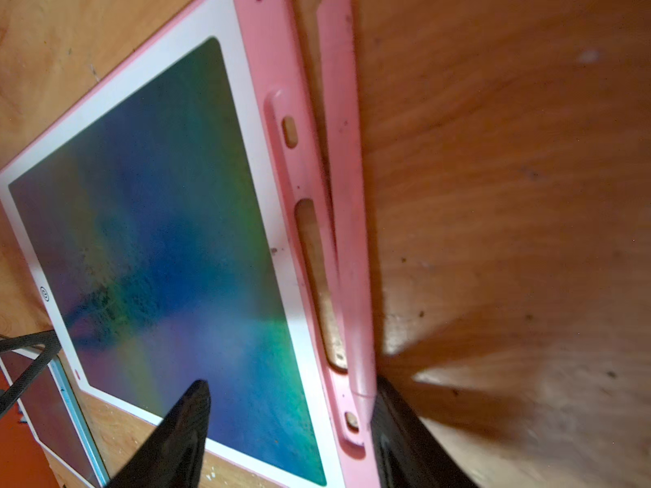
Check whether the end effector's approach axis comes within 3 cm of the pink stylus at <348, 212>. no
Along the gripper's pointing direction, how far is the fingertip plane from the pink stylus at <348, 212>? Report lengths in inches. 0.5 in
